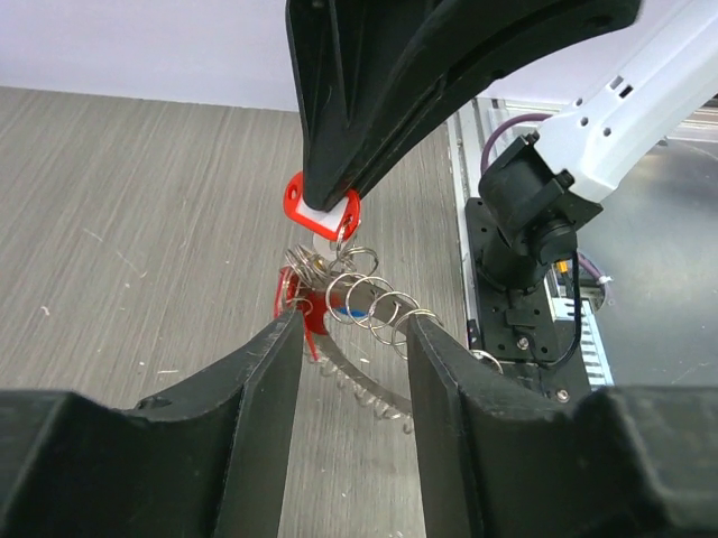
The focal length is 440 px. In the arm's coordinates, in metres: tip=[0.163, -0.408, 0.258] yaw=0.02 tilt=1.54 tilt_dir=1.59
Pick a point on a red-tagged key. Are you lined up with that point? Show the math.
Red-tagged key: at (325, 223)
Spot straight below the gripper: (346, 480)
Error right in the picture ≈ -0.011 m
Error up in the picture ≈ 0.043 m
Picture right, in the arm's axes = (cos(yaw), sin(yaw)) = (cos(0.02), sin(0.02)) = (1.000, 0.020)
Picture up, in the arm's axes = (-sin(yaw), cos(yaw)) = (-0.020, 1.000)
Move = error right * picture right + error up * picture up = -0.011 * (1.000, 0.020) + 0.043 * (-0.020, 1.000) = (-0.012, 0.043) m
Goal = tip + move = (0.163, -0.408) + (-0.012, 0.043) = (0.151, -0.365) m
Length of the move = sqrt((-0.012)^2 + 0.043^2) = 0.045 m
Lined up (within 0.02 m)? 0.045 >= 0.02, so no
